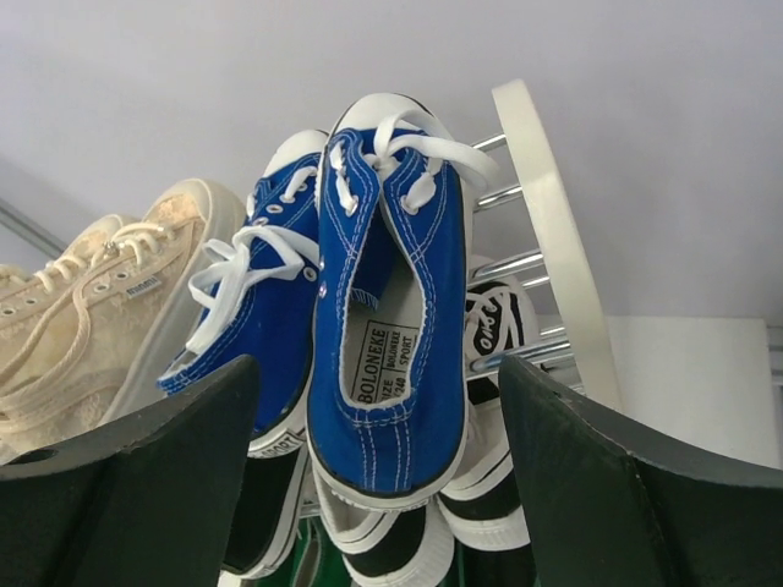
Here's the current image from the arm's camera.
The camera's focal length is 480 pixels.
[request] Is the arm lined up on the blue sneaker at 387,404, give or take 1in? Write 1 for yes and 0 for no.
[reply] 0
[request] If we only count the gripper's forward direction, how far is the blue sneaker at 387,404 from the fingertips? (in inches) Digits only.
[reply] 0.4
